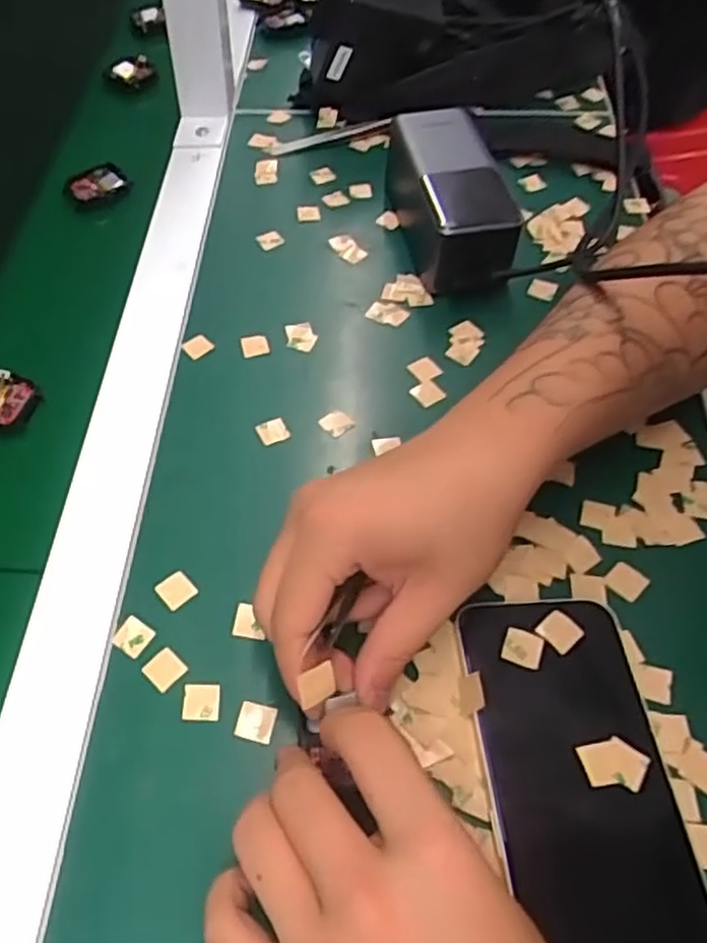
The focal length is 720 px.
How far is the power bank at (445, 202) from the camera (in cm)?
47.0
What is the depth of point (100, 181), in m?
0.535
